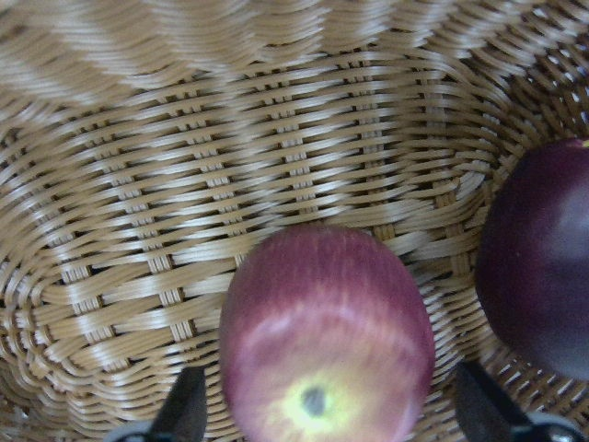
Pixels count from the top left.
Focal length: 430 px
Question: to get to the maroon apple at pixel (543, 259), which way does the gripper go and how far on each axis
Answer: Go 6.6 centimetres to the right, 4.9 centimetres up and 2.1 centimetres back.

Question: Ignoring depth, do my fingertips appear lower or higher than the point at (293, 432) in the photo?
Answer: In the photo, the fingertips appear higher than the point at (293, 432).

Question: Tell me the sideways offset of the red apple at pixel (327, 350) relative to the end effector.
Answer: 0.3 centimetres to the left, roughly.

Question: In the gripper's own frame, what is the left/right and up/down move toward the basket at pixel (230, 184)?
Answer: The in-plane displacement from the gripper axis to the basket at pixel (230, 184) amounts to 3.8 centimetres to the left and 7.2 centimetres up.

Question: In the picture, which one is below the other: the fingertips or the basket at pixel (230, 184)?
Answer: The fingertips appear below the basket at pixel (230, 184) in the picture.

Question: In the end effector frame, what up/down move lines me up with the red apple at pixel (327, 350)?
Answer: Nudge it 2.4 centimetres up.

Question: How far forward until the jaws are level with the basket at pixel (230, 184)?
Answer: The basket at pixel (230, 184): 1.6 centimetres.

